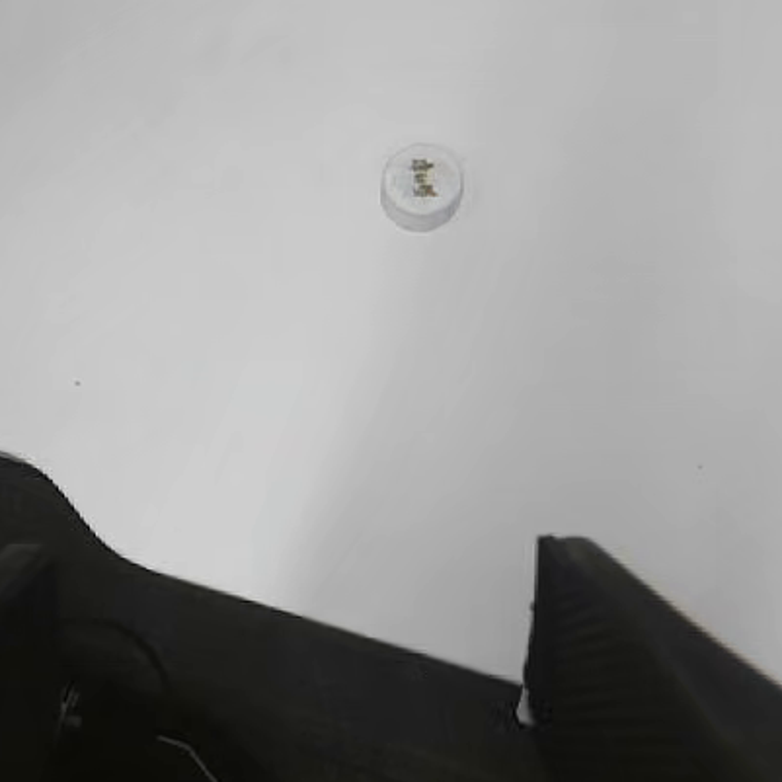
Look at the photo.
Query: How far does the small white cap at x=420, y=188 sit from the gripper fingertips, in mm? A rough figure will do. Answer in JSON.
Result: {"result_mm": 253}
